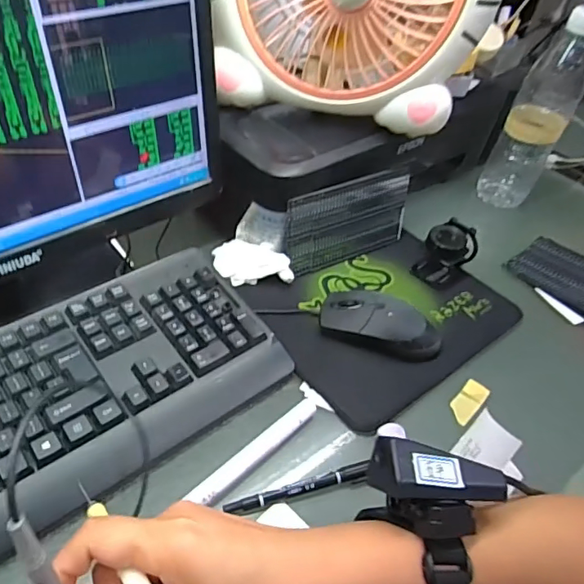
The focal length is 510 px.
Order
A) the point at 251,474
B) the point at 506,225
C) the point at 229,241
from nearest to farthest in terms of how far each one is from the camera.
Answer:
the point at 251,474
the point at 229,241
the point at 506,225

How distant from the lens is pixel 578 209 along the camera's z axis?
2.529 feet

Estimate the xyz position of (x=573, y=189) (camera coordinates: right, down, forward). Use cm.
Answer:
(40.1, -14.6, 78.2)

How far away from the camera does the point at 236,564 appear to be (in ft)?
0.762

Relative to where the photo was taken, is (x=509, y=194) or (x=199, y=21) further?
(x=509, y=194)

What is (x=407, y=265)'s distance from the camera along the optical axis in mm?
590

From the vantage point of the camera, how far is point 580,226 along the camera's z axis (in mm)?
763

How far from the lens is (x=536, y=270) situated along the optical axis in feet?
2.039

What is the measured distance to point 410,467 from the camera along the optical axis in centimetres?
27.3

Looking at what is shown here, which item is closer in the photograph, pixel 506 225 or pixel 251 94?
pixel 251 94

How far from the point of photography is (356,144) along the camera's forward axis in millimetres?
515

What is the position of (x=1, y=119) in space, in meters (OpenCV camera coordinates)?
(-0.211, -0.124, 0.350)

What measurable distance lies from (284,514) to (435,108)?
0.395 m

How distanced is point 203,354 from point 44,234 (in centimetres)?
16.8

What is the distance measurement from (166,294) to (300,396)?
0.151 meters

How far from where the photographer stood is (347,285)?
0.556 meters

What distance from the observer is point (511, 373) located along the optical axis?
592 millimetres

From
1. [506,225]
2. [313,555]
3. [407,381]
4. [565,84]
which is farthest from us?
[506,225]

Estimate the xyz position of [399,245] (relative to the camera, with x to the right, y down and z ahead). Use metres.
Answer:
(0.122, -0.054, 0.612)

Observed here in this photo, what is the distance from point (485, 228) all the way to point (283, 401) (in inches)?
17.36

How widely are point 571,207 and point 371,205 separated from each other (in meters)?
0.363

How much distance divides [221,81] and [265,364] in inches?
11.01

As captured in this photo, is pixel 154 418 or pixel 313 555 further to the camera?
pixel 154 418
